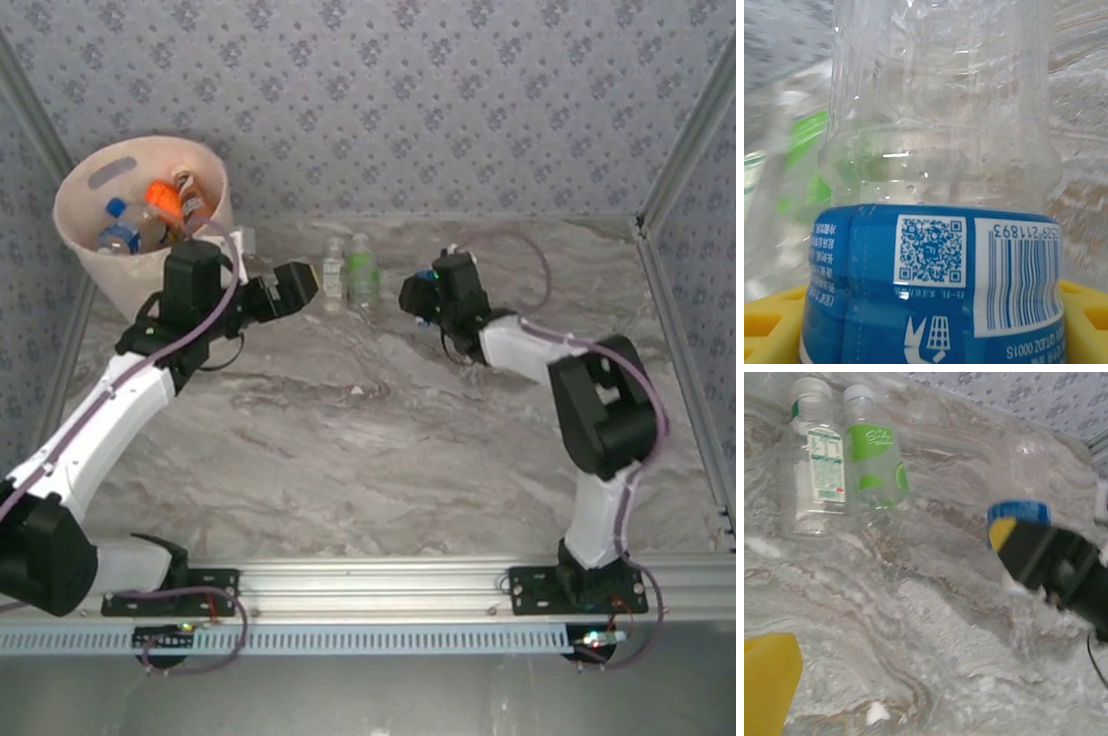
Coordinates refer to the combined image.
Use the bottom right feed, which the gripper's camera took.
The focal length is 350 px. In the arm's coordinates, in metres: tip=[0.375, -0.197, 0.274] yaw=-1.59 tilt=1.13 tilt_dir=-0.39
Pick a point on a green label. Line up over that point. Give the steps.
Green label: pixel (878, 460)
Spot straight below the gripper: (766, 707)
Gap right in the image ≈ 0.030 m
Gap up in the image ≈ 0.219 m
Image right, in the arm's axes = (cos(yaw), sin(yaw)) = (cos(-1.59), sin(-1.59)) = (-0.019, -1.000)
Image up, in the arm's axes = (-sin(yaw), cos(yaw)) = (1.000, -0.019)
Move = gap right · image right + gap up · image up = 0.030 · (-0.019, -1.000) + 0.219 · (1.000, -0.019) = (0.218, -0.034) m
New position = tip + move = (0.375, -0.197) + (0.218, -0.034) = (0.593, -0.231) m
Distance to move = √(0.218² + (-0.034)²) = 0.221 m
Lined up before moving (within 0.02 m)? 0.221 ≥ 0.02, so no
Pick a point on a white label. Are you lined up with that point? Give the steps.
White label: pixel (820, 475)
Spot straight below the gripper: (766, 707)
Gap right in the image ≈ -0.019 m, after correcting for the viewing angle (in raw pixels, the point is right of the landing spot)
Gap up in the image ≈ 0.174 m
Image right, in the arm's axes = (cos(yaw), sin(yaw)) = (cos(-1.59), sin(-1.59)) = (-0.019, -1.000)
Image up, in the arm's axes = (-sin(yaw), cos(yaw)) = (1.000, -0.019)
Move = gap right · image right + gap up · image up = -0.019 · (-0.019, -1.000) + 0.174 · (1.000, -0.019) = (0.174, 0.016) m
New position = tip + move = (0.375, -0.197) + (0.174, 0.016) = (0.549, -0.181) m
Distance to move = √(0.174² + 0.016²) = 0.175 m
Lined up (within 0.02 m)? 0.175 ≥ 0.02, so no
